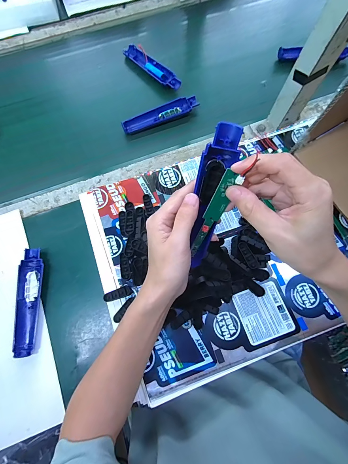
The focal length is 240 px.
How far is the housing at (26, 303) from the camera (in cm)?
41.0
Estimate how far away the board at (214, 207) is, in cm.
27.5
